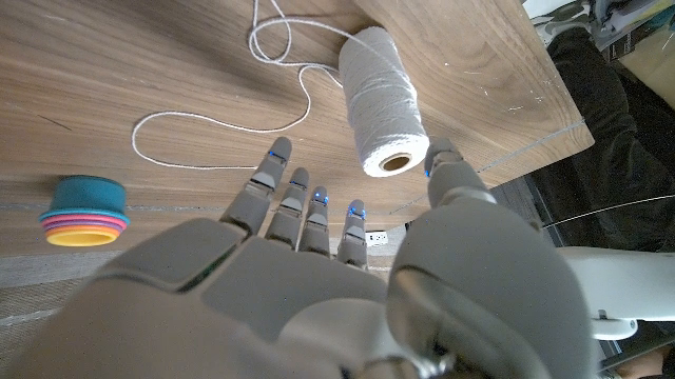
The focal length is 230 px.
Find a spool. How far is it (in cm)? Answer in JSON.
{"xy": [382, 100], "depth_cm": 16.1}
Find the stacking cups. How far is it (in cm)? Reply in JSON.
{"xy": [85, 208], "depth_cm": 25.3}
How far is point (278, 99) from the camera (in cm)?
22.7
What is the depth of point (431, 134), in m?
0.355
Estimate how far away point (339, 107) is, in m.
0.257
